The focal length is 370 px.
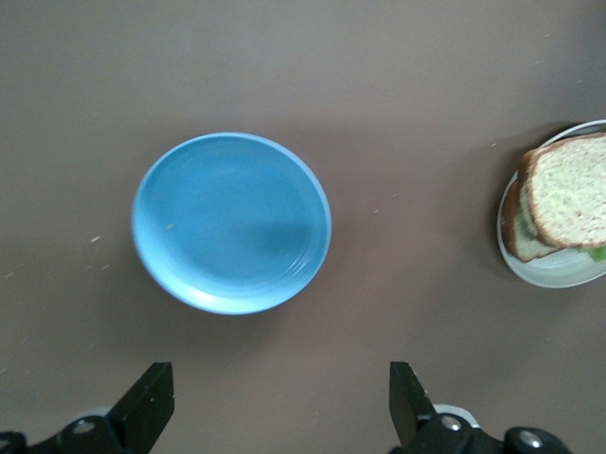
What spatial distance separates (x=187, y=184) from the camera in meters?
0.372

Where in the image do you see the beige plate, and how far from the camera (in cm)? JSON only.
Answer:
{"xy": [558, 275], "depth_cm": 44.6}

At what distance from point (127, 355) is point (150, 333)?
0.144 feet

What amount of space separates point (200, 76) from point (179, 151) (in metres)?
0.074

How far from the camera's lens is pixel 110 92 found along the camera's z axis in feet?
1.119

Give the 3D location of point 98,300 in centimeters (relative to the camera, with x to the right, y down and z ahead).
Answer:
(-23.9, 8.0, 41.8)

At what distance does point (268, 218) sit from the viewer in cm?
39.4

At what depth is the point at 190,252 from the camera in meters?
0.400

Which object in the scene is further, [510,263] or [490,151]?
[510,263]

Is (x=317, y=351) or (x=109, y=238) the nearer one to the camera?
(x=109, y=238)

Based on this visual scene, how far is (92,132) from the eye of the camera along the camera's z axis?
1.157ft

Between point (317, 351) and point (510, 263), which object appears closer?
point (510, 263)

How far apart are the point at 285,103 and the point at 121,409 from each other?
1.010 feet

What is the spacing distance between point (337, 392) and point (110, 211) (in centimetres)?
36.8

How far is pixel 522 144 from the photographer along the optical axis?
0.402 meters

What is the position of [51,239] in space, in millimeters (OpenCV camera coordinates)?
(-271, 9, 387)

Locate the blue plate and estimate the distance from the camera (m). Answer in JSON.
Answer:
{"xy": [232, 222], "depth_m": 0.393}

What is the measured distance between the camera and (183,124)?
35.8 centimetres

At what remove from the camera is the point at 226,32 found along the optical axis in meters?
0.333
